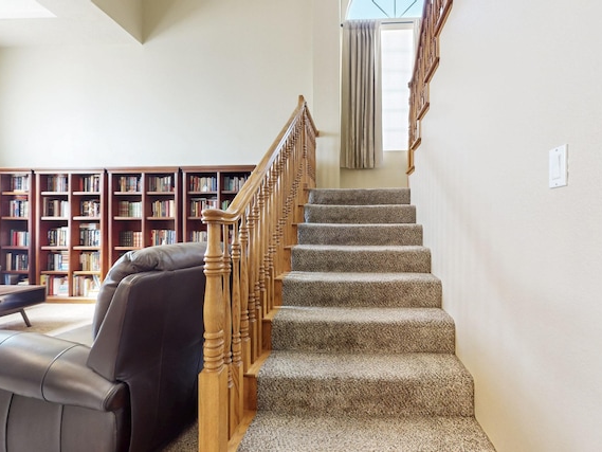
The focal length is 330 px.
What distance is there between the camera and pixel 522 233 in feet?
3.72

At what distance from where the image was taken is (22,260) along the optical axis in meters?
4.45

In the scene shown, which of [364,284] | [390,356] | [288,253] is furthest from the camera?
[288,253]

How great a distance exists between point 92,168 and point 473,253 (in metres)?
4.65

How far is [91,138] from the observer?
4674 millimetres

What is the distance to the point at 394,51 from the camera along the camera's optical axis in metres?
4.77

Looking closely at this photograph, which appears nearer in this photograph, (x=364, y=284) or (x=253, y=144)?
(x=364, y=284)

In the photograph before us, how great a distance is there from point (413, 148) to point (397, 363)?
6.87ft

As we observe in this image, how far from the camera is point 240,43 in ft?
15.0

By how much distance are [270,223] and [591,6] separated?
63.1 inches

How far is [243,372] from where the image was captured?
1.55m

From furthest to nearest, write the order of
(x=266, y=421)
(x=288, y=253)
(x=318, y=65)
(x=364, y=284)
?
(x=318, y=65)
(x=288, y=253)
(x=364, y=284)
(x=266, y=421)

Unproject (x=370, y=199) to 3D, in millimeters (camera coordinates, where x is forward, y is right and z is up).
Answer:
(3268, 696, 264)

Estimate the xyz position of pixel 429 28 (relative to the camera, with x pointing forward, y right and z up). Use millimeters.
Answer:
(2429, 946, 1463)

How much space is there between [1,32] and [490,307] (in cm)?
649

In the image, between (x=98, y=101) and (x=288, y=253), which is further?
(x=98, y=101)

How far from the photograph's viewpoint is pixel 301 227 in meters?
2.73

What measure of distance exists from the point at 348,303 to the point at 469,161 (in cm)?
108

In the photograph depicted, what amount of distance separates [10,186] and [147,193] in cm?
202

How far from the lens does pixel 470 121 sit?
62.2 inches

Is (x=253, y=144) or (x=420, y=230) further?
(x=253, y=144)

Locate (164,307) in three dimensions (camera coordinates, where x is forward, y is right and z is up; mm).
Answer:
(1395, -590, -352)

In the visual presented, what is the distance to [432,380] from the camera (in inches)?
60.7
